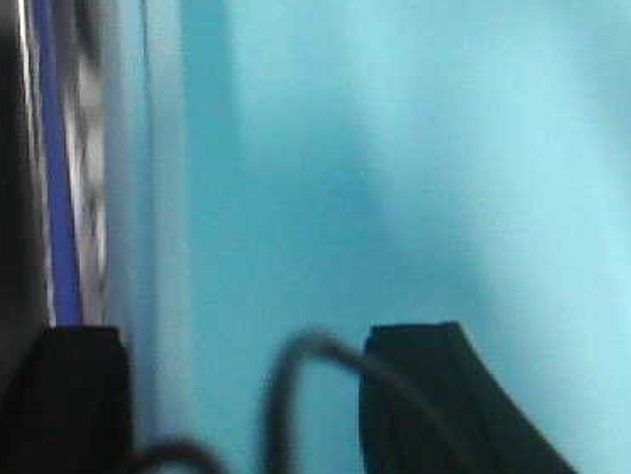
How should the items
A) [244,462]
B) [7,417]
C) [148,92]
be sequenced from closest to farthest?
[7,417]
[148,92]
[244,462]

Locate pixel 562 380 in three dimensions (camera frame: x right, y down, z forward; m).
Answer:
(0.060, 0.034, 0.219)

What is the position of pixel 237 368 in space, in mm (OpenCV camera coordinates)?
(-20, 33, 215)

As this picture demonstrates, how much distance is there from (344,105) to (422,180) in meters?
0.029

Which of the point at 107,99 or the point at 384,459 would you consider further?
the point at 107,99

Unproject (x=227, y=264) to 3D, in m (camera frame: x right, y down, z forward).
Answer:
(-0.023, 0.007, 0.217)

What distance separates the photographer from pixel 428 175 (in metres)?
0.225

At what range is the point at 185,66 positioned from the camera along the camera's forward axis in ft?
0.764

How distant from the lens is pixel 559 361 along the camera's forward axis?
0.217 m

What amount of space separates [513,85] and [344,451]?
108 mm

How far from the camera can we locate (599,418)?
0.222 metres

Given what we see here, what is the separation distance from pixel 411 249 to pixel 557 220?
3.9cm

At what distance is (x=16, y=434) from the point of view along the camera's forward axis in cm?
8.8

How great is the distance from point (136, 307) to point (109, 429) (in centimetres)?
2.6

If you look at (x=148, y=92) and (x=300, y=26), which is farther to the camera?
(x=300, y=26)

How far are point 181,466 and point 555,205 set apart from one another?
133 mm

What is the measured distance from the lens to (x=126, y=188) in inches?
5.40

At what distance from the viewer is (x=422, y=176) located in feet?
0.737

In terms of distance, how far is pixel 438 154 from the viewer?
22.6 cm

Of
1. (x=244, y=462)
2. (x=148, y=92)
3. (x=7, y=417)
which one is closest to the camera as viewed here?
(x=7, y=417)

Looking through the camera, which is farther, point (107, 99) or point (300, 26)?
point (300, 26)

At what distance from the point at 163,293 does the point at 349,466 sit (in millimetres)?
120

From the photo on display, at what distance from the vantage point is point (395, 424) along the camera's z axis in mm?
93
